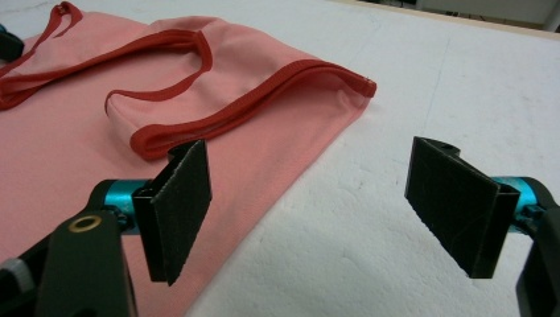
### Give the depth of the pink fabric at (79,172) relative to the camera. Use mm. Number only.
161

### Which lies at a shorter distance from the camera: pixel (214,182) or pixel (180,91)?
pixel (214,182)

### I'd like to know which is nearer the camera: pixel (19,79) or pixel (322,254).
pixel (322,254)

